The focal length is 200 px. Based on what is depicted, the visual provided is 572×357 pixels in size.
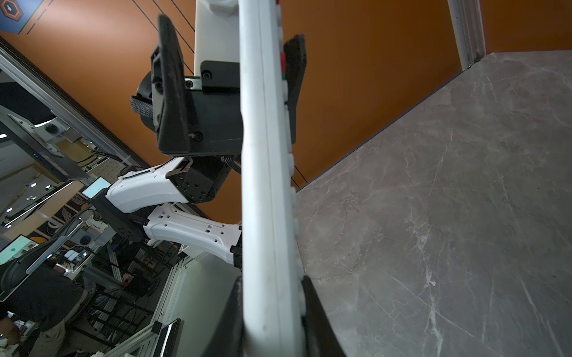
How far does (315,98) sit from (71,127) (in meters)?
0.705

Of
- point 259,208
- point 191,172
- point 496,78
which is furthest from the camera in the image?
point 496,78

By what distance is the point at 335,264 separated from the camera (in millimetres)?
416

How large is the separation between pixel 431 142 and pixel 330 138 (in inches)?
11.09

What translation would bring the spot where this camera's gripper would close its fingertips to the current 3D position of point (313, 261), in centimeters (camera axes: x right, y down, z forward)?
(7.8, 13.9, 35.9)

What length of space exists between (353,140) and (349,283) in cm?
45.6

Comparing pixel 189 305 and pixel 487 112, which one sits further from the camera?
pixel 189 305

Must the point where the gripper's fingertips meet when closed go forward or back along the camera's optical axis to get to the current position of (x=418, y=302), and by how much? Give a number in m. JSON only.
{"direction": "forward", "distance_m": 0.200}

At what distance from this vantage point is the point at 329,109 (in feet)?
2.108

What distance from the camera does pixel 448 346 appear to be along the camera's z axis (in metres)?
0.249

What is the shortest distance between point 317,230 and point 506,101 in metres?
0.485

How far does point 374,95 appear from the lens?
0.640 metres

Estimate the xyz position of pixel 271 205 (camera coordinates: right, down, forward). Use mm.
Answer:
(-3, 11, 69)

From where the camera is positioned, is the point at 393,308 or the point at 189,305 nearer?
the point at 393,308

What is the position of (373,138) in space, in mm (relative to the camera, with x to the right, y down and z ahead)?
(292, -99, 623)

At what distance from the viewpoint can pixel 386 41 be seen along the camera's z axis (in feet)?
1.908

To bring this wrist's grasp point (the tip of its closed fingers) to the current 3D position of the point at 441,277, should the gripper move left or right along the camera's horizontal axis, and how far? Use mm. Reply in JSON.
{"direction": "right", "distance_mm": 243}

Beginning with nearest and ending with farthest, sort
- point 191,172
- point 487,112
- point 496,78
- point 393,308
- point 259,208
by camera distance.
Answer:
point 259,208, point 191,172, point 393,308, point 487,112, point 496,78

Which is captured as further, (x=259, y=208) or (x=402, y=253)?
(x=402, y=253)

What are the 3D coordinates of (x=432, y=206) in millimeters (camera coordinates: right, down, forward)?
(287, 59, 373)

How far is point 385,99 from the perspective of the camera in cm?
64.9

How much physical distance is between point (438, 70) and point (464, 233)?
1.789 ft

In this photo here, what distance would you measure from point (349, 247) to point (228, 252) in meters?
0.249

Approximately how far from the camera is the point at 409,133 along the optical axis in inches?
21.34

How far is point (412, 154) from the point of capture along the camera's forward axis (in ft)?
1.592

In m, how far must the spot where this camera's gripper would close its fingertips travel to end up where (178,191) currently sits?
0.251

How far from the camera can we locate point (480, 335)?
0.784 feet
